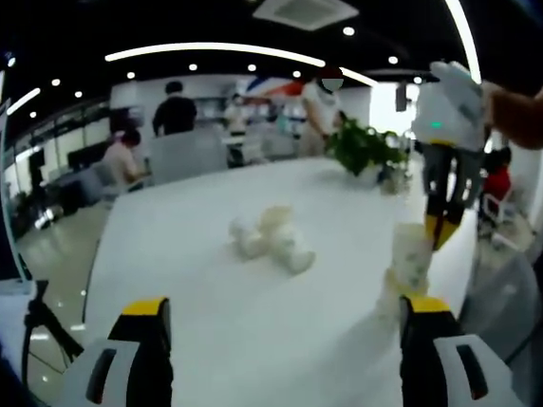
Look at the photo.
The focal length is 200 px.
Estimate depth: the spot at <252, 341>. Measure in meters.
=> 0.242 meters
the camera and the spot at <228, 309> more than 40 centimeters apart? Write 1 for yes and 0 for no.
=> 0
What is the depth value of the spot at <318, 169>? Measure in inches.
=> 45.5 inches
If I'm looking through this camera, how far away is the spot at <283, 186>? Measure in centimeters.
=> 86.9 centimeters
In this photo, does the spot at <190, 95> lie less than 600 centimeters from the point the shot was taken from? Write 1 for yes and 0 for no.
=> 1
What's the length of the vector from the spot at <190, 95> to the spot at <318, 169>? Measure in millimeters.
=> 4564 millimeters
